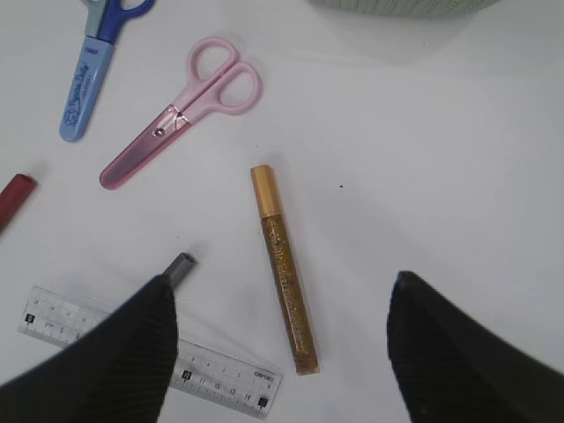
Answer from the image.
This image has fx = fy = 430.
<question>If columns are counted from the image's left edge, is the gold pen at (283, 264)'s column number minus the pink scissors at (198, 100)'s positive or negative?</question>
<answer>Positive.</answer>
<question>In a photo editor, should I drag the pink scissors at (198, 100) left or right to bring it horizontally closer to the blue scissors at (108, 17)?</question>
<answer>Left.</answer>
<question>If things can only be pushed leftward in the camera's view, which of the blue scissors at (108, 17) or the gold pen at (283, 264) should be pushed to widen the gap between them?</question>
<answer>The blue scissors.</answer>
<question>After turning the picture upside down, would the pink scissors at (198, 100) end up nearer the top edge than the gold pen at (283, 264)?</question>
<answer>No.</answer>
